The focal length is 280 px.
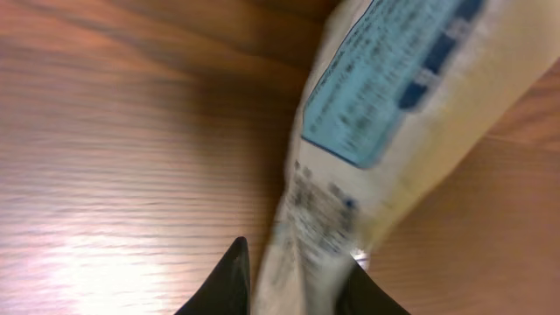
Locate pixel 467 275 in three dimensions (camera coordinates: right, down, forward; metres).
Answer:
(0.163, 0.102, 0.240)

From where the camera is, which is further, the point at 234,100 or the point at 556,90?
the point at 556,90

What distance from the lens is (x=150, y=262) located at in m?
0.151

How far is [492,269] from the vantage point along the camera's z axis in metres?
0.250

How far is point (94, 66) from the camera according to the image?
0.130 m

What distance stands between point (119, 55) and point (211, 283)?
11.8 cm

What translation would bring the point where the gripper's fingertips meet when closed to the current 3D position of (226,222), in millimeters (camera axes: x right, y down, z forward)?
(-29, 3, 67)

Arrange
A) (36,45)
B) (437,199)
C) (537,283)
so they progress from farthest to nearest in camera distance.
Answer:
(537,283) > (437,199) > (36,45)

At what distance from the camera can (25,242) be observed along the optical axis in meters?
0.130

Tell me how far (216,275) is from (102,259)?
0.106 m

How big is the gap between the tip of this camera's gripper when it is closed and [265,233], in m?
0.078

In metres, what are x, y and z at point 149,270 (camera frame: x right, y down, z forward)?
(-0.069, 0.061, 0.151)

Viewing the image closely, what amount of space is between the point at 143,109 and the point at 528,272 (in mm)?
358

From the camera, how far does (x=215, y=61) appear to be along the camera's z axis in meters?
0.148

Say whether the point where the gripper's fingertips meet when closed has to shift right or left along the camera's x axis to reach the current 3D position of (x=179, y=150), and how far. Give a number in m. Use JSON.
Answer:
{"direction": "left", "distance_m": 0.051}

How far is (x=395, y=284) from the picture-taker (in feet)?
0.699

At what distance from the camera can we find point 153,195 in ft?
0.481

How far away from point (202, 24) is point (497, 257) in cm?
30.2

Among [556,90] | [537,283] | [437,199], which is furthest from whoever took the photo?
[537,283]

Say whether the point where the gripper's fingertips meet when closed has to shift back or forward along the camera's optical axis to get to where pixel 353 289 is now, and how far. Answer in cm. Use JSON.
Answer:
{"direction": "back", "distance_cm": 3.4}

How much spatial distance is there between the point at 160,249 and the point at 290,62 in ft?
0.411

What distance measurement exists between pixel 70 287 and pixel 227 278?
12.1 centimetres

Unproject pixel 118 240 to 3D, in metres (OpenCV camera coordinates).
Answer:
(-0.081, 0.043, 0.144)

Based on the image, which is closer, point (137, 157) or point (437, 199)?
point (137, 157)

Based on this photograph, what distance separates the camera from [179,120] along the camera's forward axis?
0.146 m

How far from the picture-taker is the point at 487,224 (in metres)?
0.240
